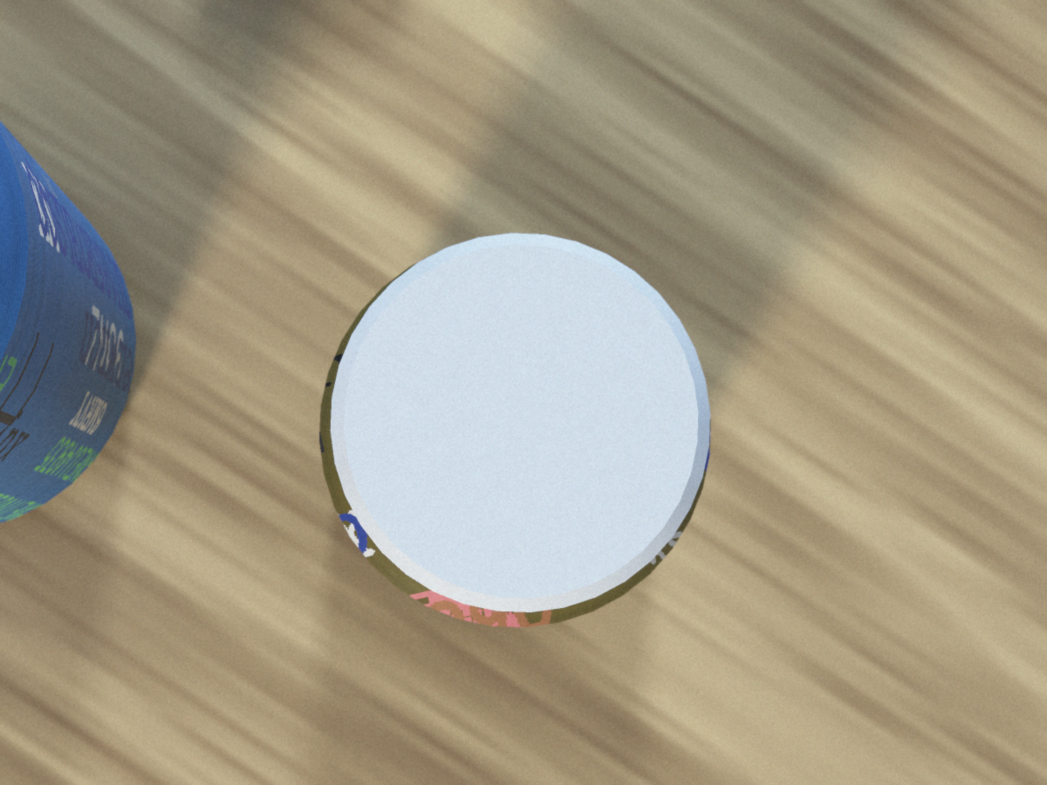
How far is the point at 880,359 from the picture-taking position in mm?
434

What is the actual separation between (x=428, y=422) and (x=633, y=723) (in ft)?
0.395

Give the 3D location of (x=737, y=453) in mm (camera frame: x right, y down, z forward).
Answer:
(41, 12, 431)

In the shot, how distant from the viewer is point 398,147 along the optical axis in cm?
43.4

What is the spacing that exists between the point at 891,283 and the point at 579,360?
0.126m

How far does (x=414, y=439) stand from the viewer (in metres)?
0.326

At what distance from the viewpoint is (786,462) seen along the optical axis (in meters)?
0.432

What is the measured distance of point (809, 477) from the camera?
0.432m

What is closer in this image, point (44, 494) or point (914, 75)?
point (44, 494)

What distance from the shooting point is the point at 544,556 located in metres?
0.325

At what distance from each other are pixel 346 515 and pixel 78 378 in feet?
0.176

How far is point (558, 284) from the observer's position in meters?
0.329

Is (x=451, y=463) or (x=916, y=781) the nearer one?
(x=451, y=463)

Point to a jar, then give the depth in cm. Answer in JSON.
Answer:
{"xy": [516, 430], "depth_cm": 32.7}

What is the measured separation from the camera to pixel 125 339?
0.407 m

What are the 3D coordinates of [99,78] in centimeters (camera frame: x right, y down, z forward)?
(-8.1, -6.0, 43.2)
